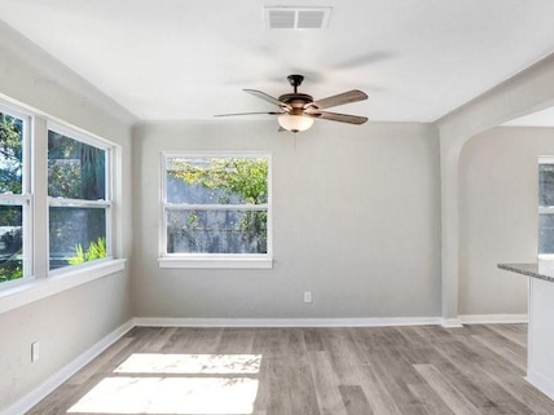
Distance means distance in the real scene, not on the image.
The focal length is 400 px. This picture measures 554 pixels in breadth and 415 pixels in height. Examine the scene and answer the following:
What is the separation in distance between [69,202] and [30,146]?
2.10 ft

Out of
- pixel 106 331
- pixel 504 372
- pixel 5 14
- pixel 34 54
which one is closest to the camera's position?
pixel 5 14

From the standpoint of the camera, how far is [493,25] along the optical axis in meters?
2.19

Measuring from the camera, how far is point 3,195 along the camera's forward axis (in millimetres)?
2704

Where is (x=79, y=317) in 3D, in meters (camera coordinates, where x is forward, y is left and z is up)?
(3.48, 1.69, -0.95)

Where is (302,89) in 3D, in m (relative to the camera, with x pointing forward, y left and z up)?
(3.37, -0.22, 1.00)

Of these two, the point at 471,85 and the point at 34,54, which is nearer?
the point at 34,54

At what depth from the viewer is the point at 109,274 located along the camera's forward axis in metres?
4.06

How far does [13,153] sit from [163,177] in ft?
6.52

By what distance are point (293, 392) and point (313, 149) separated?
2705mm

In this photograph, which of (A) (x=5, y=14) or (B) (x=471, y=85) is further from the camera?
(B) (x=471, y=85)

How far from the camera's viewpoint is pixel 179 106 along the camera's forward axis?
4.03 m

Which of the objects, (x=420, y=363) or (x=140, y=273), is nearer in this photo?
(x=420, y=363)

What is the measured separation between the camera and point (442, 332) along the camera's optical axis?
4264 mm

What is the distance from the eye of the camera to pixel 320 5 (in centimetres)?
203

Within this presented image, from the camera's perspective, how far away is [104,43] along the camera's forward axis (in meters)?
2.55

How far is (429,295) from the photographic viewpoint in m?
4.63

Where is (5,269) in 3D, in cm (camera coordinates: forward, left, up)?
(277, 183, -42)

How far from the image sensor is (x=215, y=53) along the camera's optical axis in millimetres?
2671

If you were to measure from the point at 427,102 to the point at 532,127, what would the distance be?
75.0 inches

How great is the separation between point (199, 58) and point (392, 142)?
8.81 ft

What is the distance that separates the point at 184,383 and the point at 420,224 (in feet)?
10.2

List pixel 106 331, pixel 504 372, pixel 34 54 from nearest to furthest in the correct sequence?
pixel 34 54 → pixel 504 372 → pixel 106 331
